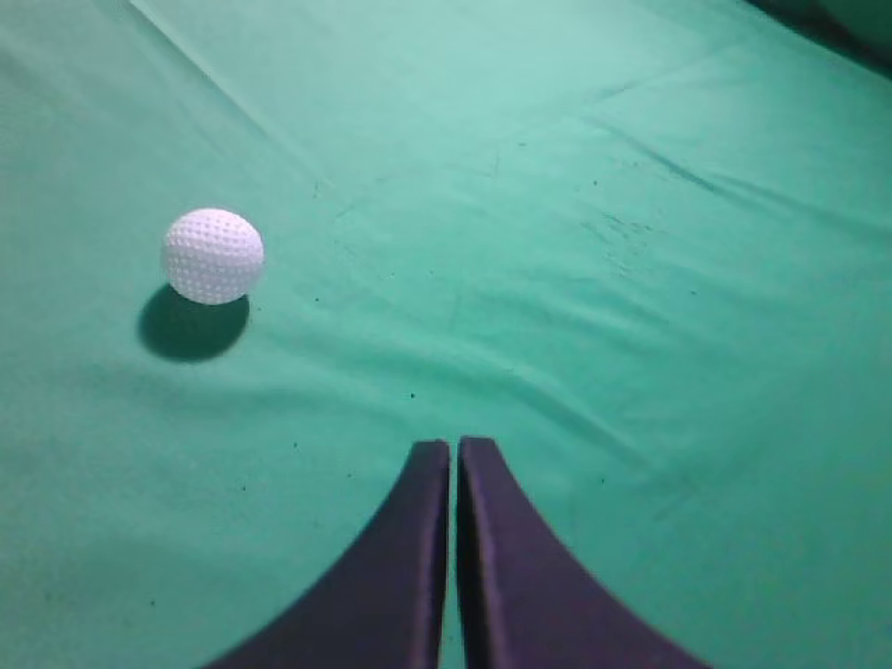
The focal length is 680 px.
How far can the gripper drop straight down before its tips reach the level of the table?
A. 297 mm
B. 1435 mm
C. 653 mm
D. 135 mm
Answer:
D.
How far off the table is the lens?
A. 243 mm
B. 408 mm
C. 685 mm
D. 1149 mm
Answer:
A.
